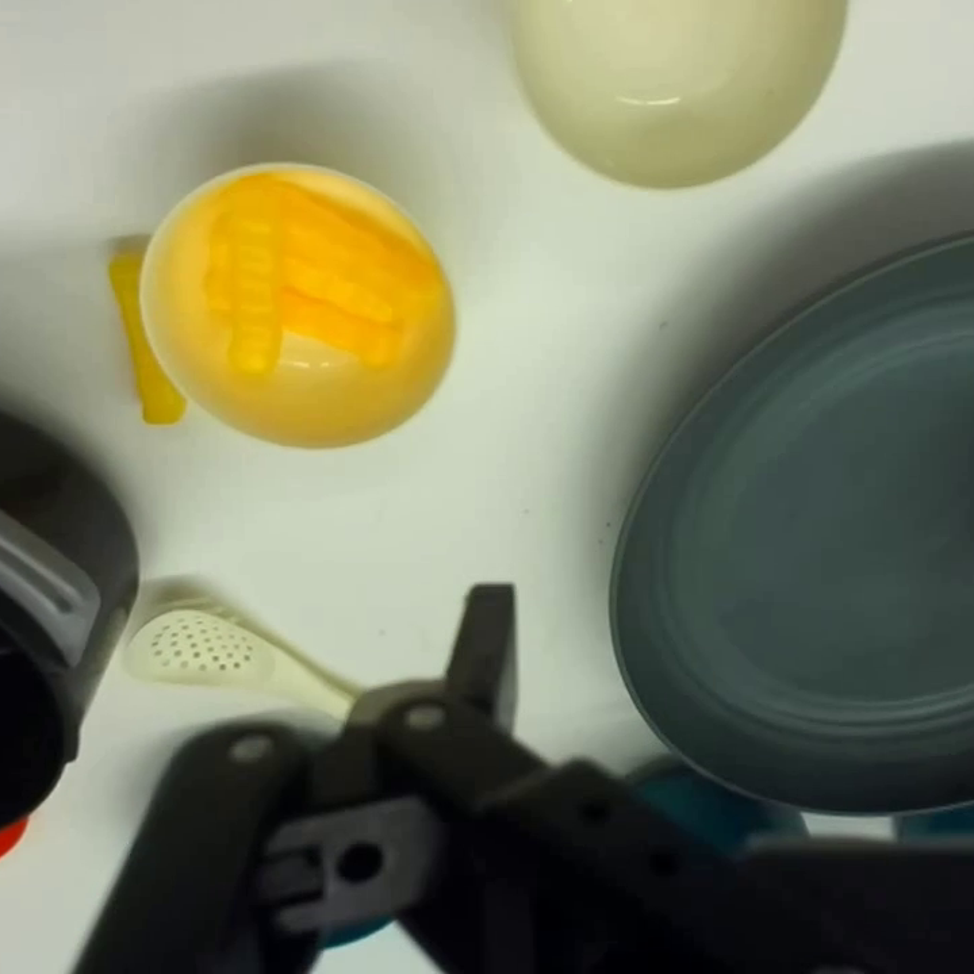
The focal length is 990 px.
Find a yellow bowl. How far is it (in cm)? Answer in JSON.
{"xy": [315, 380], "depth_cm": 29.3}
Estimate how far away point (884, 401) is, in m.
0.335
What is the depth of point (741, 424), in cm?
32.7
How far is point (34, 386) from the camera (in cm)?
30.5
